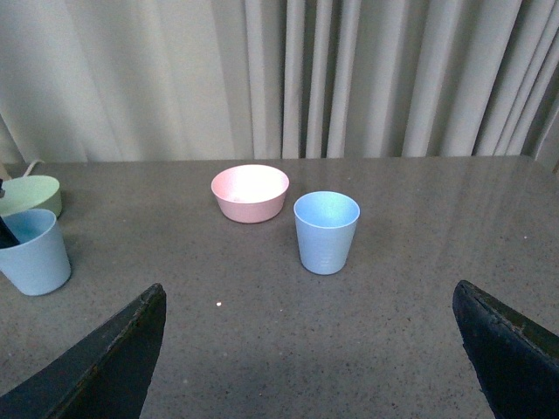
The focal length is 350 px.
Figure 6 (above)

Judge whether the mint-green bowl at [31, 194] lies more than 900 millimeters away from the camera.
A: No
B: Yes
A
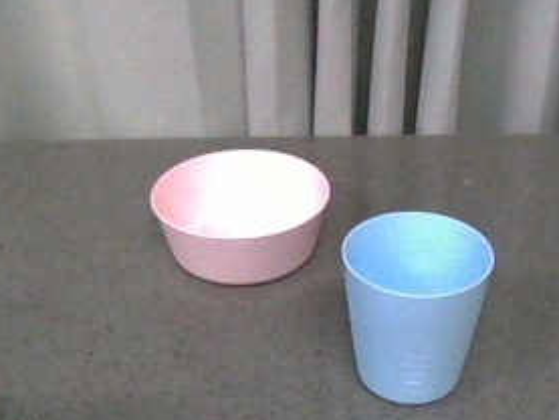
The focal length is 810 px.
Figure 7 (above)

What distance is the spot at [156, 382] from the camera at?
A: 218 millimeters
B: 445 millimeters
B
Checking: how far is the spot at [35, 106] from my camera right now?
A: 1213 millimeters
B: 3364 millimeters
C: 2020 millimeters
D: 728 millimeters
D
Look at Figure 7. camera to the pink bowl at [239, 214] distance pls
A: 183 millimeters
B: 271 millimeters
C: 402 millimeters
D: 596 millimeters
D
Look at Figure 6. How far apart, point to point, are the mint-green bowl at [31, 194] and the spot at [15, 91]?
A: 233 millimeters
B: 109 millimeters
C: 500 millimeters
A
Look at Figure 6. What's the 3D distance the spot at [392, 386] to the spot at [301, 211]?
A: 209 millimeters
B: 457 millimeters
A
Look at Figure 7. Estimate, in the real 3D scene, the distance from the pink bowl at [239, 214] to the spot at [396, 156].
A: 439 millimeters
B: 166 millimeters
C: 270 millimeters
B
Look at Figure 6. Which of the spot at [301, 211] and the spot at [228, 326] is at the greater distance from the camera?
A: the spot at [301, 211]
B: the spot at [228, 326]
A
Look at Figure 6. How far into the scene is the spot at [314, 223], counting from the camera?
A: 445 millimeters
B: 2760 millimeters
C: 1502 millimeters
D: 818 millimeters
A
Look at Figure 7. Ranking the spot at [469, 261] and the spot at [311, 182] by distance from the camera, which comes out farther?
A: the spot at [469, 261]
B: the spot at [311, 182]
B
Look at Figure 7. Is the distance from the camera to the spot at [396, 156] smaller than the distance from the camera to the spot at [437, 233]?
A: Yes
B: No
B
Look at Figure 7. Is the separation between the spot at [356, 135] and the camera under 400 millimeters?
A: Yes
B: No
B
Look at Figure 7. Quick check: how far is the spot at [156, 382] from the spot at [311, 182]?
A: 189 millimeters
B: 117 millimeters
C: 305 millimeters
A
